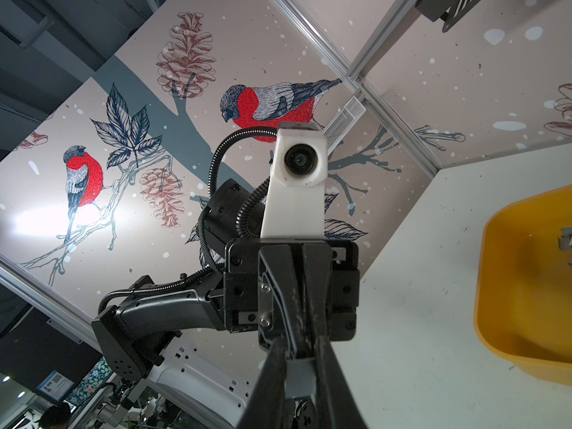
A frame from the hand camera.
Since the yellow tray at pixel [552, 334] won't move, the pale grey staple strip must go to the right in the image to meet it.
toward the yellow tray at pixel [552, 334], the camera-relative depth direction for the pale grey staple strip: farther
